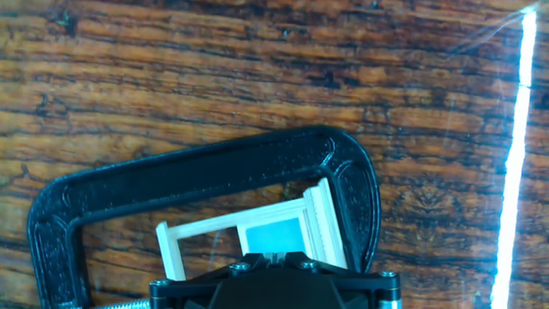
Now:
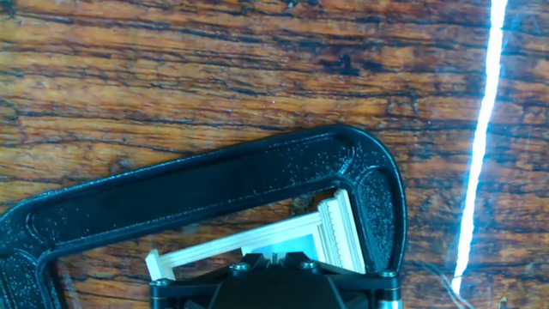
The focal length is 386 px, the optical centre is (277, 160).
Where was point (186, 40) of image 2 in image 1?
[202, 58]
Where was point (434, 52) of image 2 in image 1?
[403, 72]
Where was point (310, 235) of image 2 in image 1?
[297, 218]
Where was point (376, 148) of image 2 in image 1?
[352, 145]
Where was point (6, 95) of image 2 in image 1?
[60, 95]
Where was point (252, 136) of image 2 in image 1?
[251, 134]
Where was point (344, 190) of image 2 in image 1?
[325, 179]
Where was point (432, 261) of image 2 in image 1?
[408, 252]
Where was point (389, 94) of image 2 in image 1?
[366, 104]
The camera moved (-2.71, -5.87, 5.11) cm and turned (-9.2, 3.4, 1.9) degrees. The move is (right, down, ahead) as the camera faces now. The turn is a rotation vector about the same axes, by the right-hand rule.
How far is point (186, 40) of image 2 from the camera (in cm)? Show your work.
Match in image 1: (202, 58)
Lens distortion: small
Without the rotation = (202, 58) rotated by (9.2, -3.4, -1.9) degrees = (168, -11)
Disparity in y = -11 - 40 = -51 px
Pixels from centre = -11 - 160 = -171 px
Depth = (focal length × move down - pixels from centre × move ahead) / disparity = (386 × (-5.87) - (-171) × 5.11) / (-51) = (-2265.82 - (-873.81)) / (-51) = -1392.01 / (-51) = 27.3 cm
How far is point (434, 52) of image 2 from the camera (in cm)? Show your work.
Match in image 1: (403, 72)
Lens distortion: small
Without the rotation = (403, 72) rotated by (9.2, -3.4, -1.9) degrees = (380, 2)
Disparity in x = 380 - 434 = -54 px
Pixels from centre = 380 - 277 = 103 px
Depth = (focal length × move right - pixels from centre × move ahead) / disparity = (386 × (-2.71) - 103 × 5.11) / (-54) = (-1046.06 - 526.33) / (-54) = -1572.39 / (-54) = 29.1 cm
